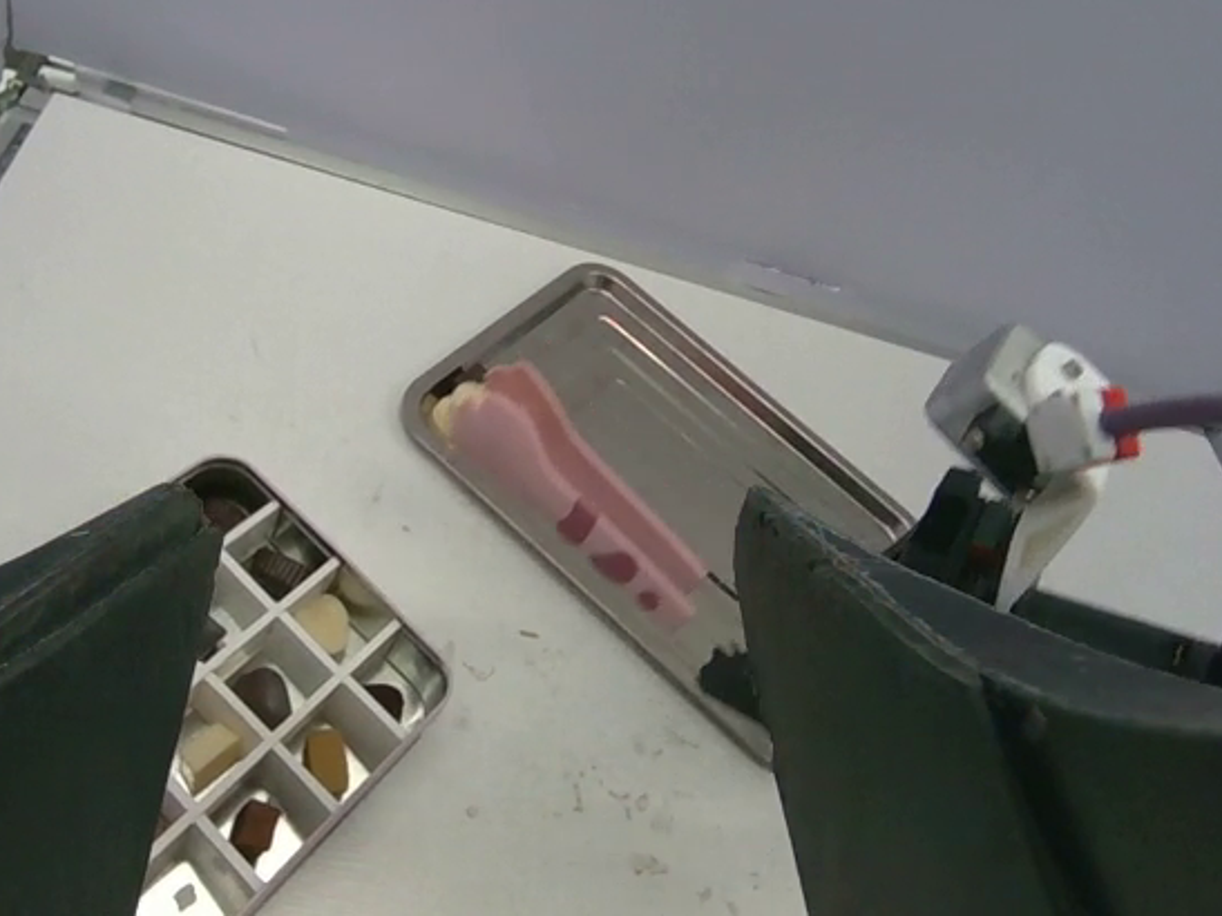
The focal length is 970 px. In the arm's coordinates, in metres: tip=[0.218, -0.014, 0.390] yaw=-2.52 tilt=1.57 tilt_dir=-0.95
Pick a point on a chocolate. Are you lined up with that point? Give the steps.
Chocolate: at (262, 691)
Spot straight below the gripper: below the picture
Gap right in the picture ~ 0.005 m
Gap up in the picture ~ 0.103 m
Picture right, in the arm's axes = (cos(yaw), sin(yaw)) = (cos(-2.52), sin(-2.52)) = (-0.813, -0.582)
Picture up, in the arm's axes = (-sin(yaw), cos(yaw)) = (0.582, -0.813)
Move = gap right * picture right + gap up * picture up = 0.005 * (-0.813, -0.582) + 0.103 * (0.582, -0.813) = (0.056, -0.087) m
Goal = tip + move = (0.218, -0.014) + (0.056, -0.087) = (0.274, -0.101) m
Distance to move = sqrt(0.056**2 + (-0.087)**2) = 0.103 m
Lined up (within 0.02 m)? 0.103 >= 0.02, so no
